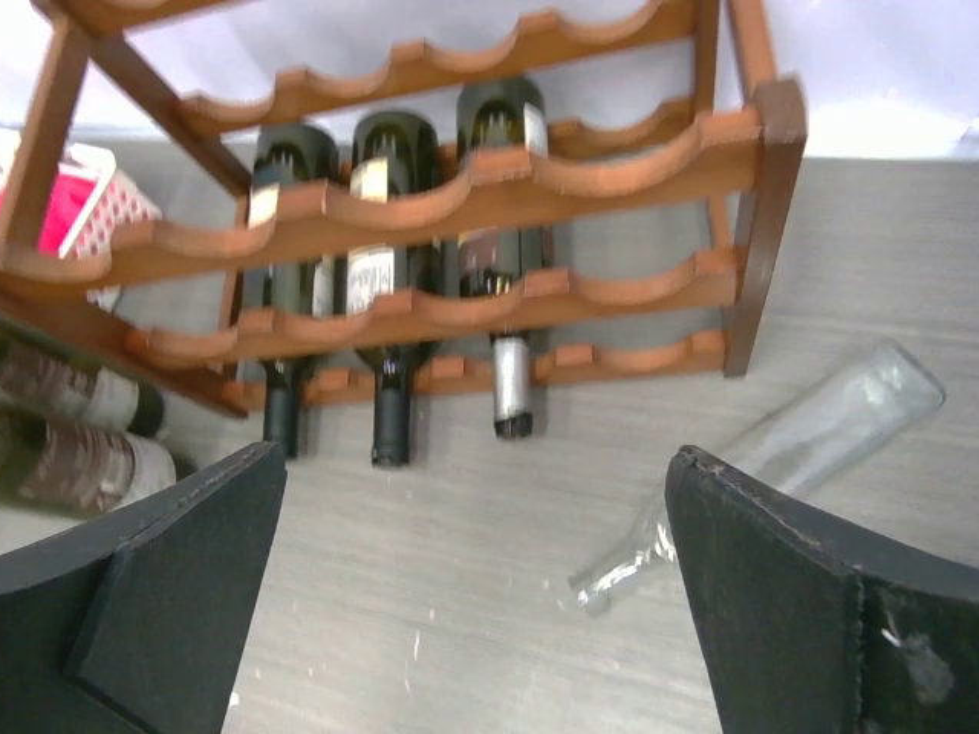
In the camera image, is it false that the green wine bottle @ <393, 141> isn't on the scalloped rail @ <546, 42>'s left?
Yes.
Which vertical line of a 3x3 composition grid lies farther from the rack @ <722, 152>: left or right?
Left.
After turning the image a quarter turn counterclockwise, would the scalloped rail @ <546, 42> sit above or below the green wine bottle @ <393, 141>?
Above.
